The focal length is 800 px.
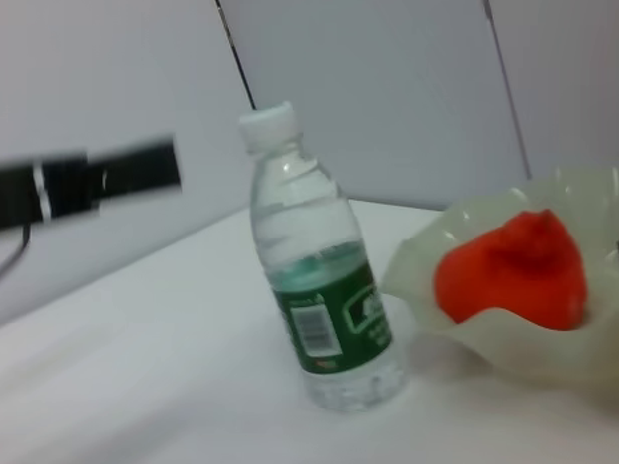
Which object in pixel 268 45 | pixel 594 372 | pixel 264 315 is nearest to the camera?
pixel 594 372

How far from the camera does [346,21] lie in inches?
28.69

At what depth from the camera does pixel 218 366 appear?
58.0 centimetres

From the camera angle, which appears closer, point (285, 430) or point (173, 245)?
point (285, 430)

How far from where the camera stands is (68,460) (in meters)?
0.52

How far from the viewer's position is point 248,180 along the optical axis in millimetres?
947

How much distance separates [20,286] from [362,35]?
1.431 feet

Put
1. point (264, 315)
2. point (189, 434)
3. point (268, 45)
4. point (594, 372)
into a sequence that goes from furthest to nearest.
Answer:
point (268, 45)
point (264, 315)
point (189, 434)
point (594, 372)

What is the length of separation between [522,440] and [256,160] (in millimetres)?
197

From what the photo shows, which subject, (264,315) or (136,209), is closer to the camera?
(264,315)

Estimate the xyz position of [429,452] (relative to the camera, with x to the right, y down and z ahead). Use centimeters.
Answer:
(6.0, 11.1, 41.2)

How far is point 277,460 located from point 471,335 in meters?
0.13

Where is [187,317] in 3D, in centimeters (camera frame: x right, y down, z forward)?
(-10.5, 7.3, 68.7)

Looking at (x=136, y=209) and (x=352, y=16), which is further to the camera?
(x=136, y=209)

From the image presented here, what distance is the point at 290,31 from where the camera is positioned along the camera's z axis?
31.91 inches

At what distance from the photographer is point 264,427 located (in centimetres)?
48.3

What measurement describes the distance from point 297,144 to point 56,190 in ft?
0.43

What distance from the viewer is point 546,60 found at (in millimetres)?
566

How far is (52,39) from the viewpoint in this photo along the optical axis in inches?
32.12

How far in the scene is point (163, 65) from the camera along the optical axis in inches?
34.53

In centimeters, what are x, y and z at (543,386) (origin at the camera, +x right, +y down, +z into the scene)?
(12.4, 8.2, 43.5)

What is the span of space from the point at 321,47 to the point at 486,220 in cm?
31.0

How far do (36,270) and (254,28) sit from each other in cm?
34.6
